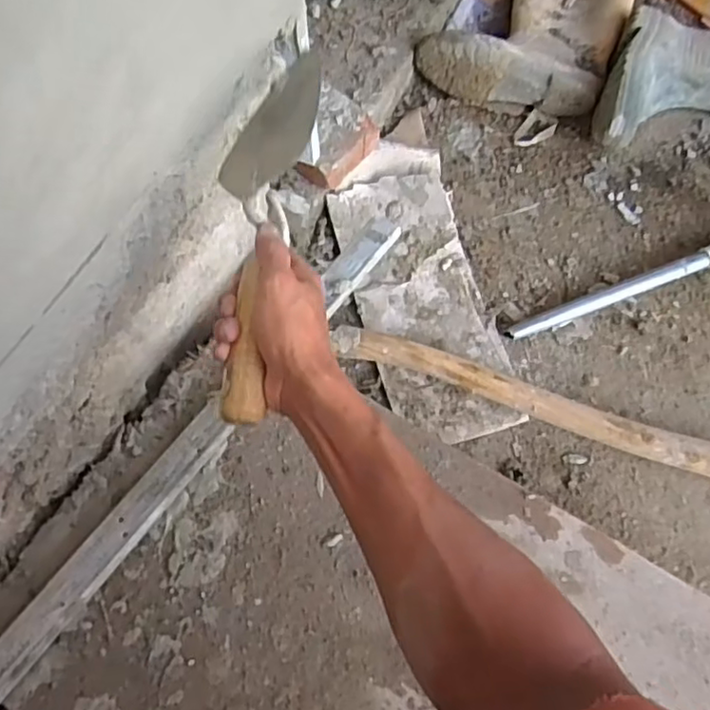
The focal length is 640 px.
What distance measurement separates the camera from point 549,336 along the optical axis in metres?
0.768

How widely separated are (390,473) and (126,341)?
33.9 centimetres

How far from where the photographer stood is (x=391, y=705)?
557mm

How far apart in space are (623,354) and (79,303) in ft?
1.957

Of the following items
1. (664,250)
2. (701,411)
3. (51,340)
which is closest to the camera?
(51,340)

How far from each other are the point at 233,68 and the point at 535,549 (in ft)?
1.651

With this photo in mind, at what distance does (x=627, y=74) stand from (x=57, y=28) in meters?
0.710

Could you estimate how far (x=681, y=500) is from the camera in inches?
27.34

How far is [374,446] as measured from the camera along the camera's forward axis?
16.30 inches

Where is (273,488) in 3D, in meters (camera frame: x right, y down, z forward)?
(-0.081, 0.130, 0.634)

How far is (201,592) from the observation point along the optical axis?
595 millimetres

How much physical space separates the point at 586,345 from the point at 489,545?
0.437m

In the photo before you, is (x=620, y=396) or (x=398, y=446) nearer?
(x=398, y=446)

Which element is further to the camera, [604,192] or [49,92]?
[604,192]

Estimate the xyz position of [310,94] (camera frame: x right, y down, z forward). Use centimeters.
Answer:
(-3.7, -21.3, 50.6)

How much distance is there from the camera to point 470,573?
0.377 metres

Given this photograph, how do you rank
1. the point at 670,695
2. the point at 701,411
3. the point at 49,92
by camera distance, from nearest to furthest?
the point at 49,92 < the point at 670,695 < the point at 701,411

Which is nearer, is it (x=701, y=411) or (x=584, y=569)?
(x=584, y=569)

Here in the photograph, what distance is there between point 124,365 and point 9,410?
178mm

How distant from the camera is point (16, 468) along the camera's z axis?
562 mm

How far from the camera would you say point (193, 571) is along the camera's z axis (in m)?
0.601

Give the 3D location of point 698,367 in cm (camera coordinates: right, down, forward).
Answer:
(39.5, 1.3, 75.0)

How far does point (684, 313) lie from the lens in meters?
0.775
